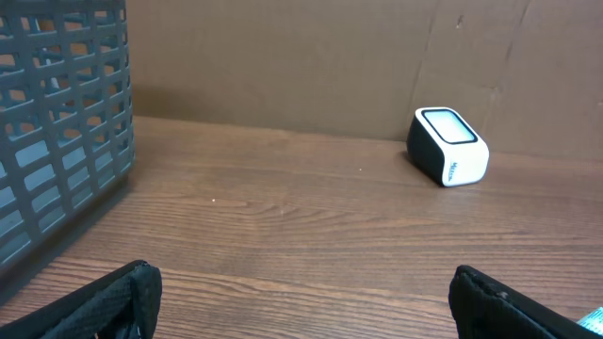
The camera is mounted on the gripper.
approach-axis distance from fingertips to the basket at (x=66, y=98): 19 centimetres
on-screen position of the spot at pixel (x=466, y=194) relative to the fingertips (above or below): above
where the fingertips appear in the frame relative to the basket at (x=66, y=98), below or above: below
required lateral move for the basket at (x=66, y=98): left
